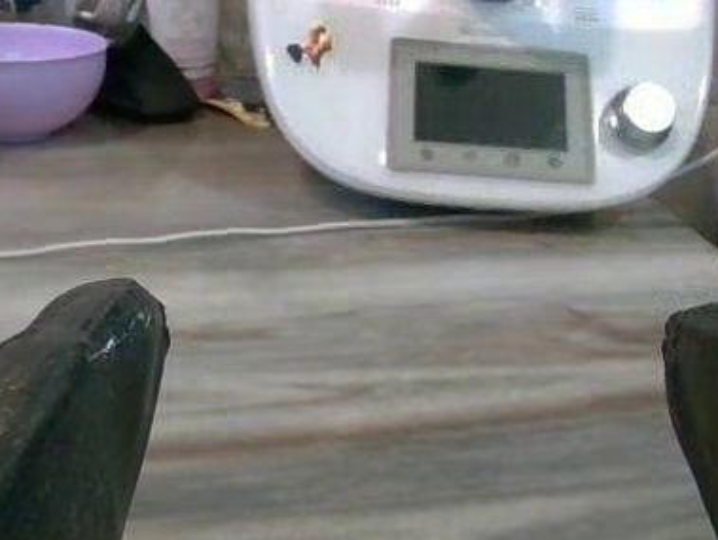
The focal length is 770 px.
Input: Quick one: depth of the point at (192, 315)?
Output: 0.329m
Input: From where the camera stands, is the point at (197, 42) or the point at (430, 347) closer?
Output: the point at (430, 347)
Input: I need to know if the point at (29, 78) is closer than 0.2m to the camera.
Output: nope
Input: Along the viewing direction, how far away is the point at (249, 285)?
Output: 0.358m
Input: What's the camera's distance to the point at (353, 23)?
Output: 0.459m
